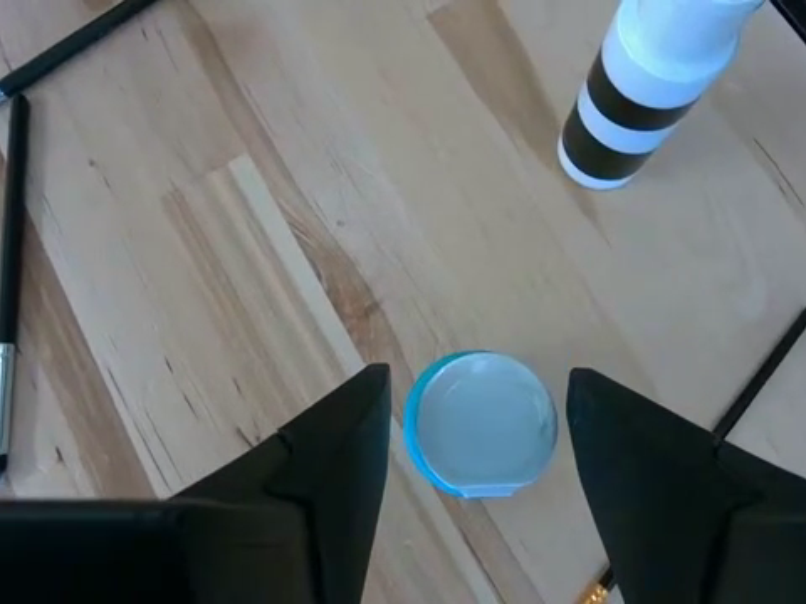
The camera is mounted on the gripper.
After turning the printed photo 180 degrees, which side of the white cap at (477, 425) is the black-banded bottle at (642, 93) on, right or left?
Left
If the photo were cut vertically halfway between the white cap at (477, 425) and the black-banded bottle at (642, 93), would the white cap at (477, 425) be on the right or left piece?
Left
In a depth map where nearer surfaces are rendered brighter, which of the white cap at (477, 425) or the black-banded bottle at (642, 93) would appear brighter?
The white cap
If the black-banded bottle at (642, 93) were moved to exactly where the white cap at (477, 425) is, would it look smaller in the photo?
No
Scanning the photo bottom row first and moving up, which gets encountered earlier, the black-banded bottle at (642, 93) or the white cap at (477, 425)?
The white cap
